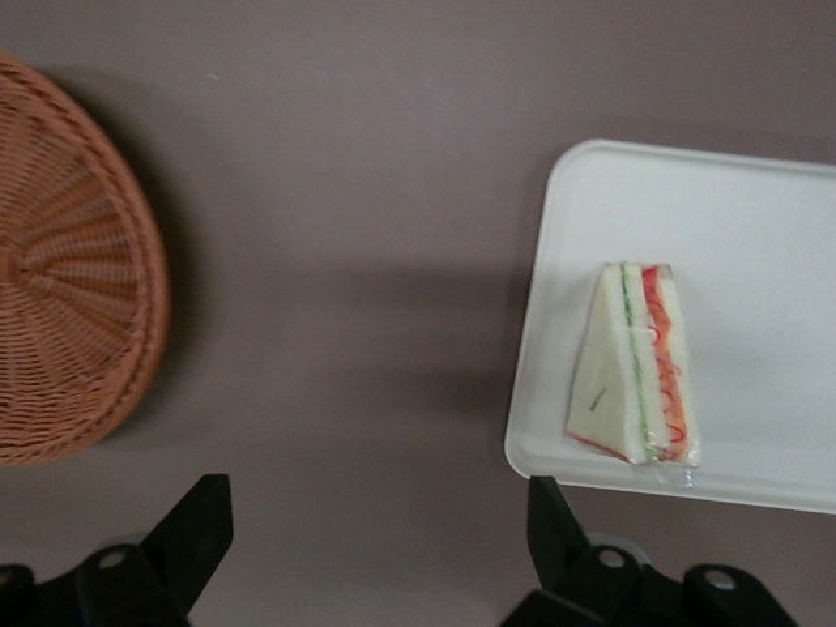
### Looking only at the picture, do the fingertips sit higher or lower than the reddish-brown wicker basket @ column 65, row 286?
lower

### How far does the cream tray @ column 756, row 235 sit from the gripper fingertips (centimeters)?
34.2 cm

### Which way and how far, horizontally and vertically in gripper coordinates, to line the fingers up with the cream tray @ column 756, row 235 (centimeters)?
25.5 cm to the right, 7.9 cm up

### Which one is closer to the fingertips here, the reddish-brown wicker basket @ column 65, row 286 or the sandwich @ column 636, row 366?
the sandwich

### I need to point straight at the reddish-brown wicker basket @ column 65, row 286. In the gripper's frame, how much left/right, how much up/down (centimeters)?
25.0 cm to the left, 4.2 cm up

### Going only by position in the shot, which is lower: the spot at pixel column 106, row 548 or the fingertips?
the spot at pixel column 106, row 548

